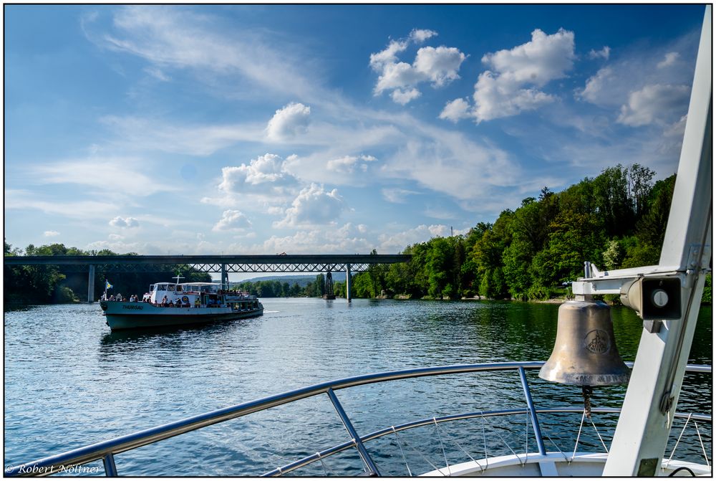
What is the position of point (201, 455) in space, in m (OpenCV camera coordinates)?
(-3.65, 5.01, 12.16)

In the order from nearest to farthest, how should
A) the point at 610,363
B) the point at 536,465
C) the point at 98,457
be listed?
the point at 98,457 → the point at 610,363 → the point at 536,465

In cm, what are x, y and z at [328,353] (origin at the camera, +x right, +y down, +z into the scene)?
(-168, 638, 2942)

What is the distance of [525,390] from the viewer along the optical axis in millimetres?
4156

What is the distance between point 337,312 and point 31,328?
117ft

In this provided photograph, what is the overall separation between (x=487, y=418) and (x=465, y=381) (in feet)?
16.8

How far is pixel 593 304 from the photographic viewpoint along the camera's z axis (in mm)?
2805

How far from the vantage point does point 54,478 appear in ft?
7.09

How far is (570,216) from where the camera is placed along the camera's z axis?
258 feet

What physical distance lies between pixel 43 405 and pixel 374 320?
1458 inches

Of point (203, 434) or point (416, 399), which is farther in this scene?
point (416, 399)

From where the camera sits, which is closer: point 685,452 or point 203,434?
point 685,452

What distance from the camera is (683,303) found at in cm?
222

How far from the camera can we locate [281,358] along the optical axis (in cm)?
2816

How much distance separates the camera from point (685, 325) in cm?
229

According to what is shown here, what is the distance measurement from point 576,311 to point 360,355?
85.4ft

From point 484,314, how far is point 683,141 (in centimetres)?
5422

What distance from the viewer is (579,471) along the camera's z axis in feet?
13.8

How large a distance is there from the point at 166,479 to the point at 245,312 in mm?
62351

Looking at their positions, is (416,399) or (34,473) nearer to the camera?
(34,473)

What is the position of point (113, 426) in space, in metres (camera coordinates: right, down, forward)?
(-7.28, 5.52, 15.52)

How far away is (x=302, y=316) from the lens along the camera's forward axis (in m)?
64.5

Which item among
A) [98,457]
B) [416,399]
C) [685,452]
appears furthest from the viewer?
[416,399]
